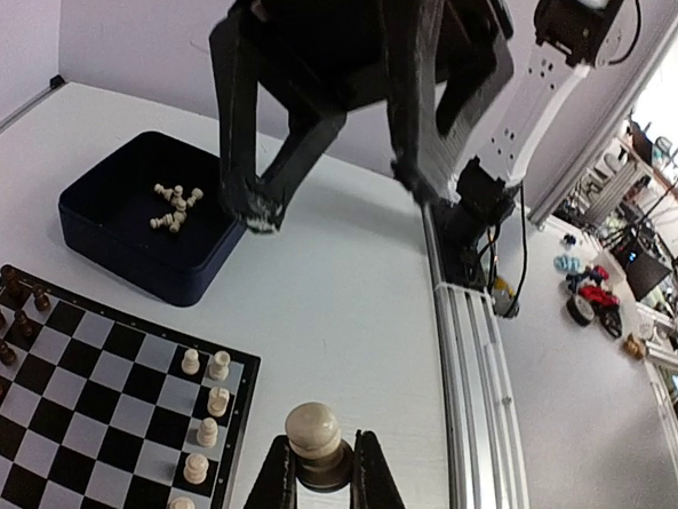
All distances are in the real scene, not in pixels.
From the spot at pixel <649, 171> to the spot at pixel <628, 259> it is 70.8 cm.
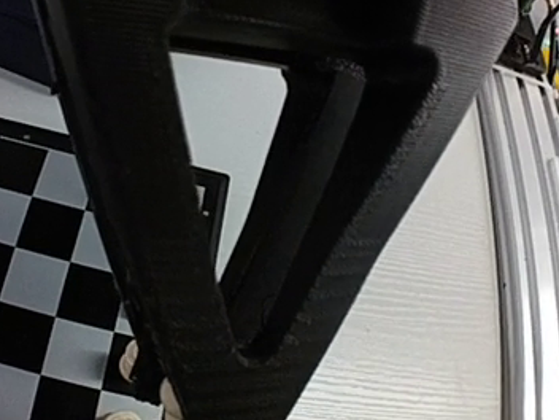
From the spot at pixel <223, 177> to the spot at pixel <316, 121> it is 23.6 cm.
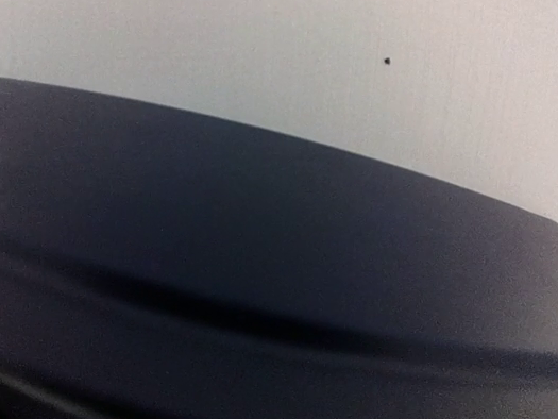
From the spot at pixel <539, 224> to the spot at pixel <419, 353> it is 5.9 cm.
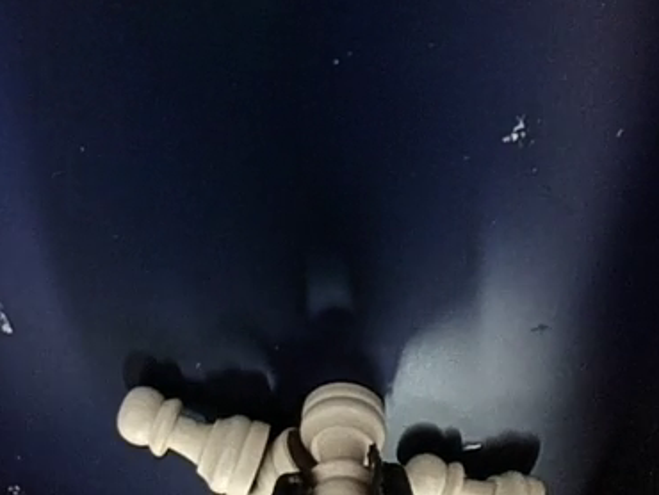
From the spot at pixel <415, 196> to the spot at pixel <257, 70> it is 3.0 cm.
